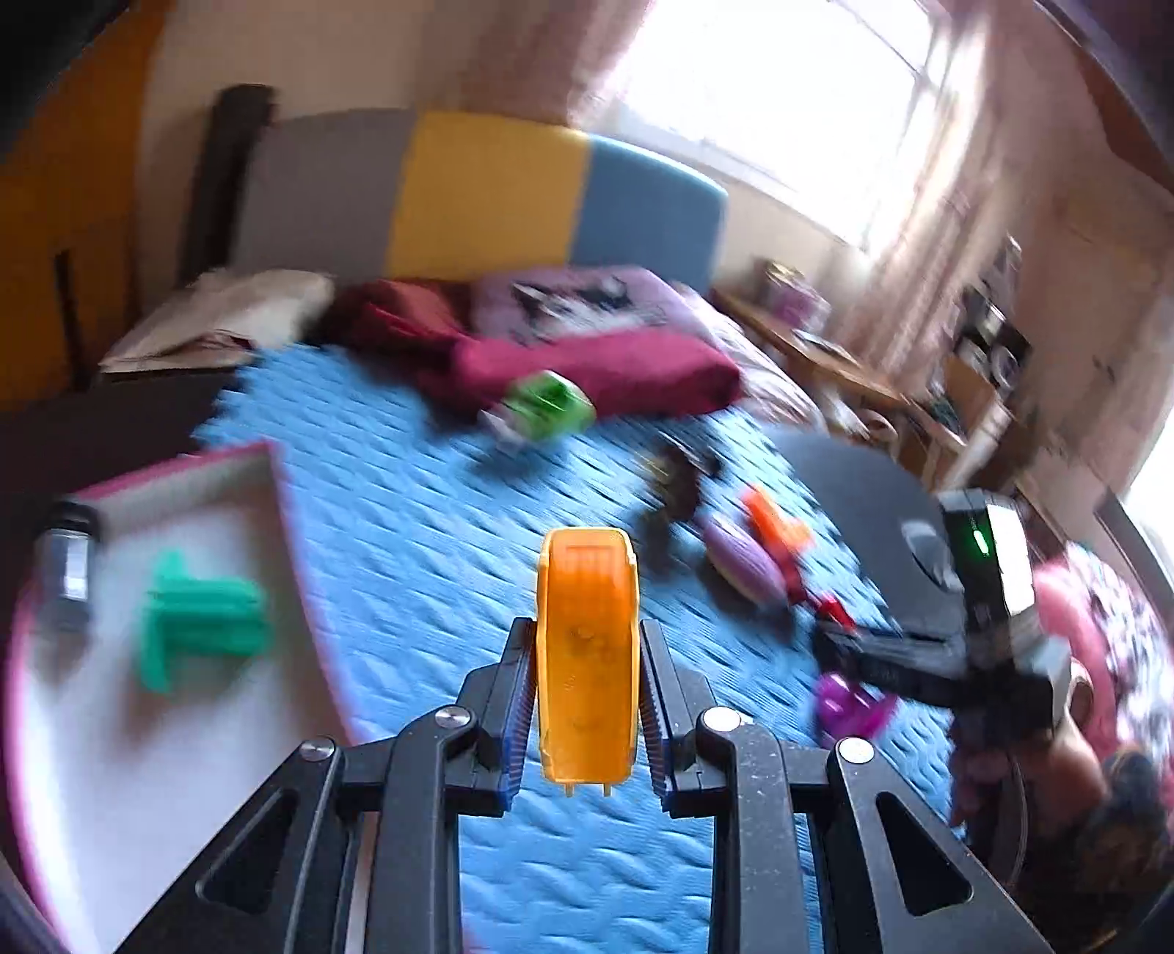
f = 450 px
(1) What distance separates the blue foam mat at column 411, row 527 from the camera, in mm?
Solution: approximately 252 millimeters
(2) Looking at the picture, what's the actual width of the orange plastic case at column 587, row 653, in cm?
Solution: approximately 2.3 centimeters
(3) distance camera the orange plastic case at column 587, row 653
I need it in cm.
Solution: approximately 9.4 centimeters
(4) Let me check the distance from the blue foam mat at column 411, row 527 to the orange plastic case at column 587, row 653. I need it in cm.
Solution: approximately 19.0 centimeters
